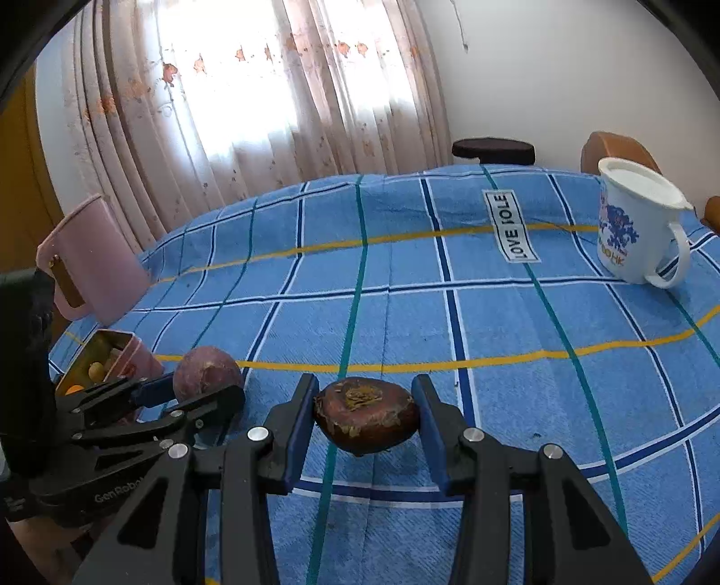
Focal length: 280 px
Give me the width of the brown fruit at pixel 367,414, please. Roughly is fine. I'd put it at 4 cm.
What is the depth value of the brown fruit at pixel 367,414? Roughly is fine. 10 cm.
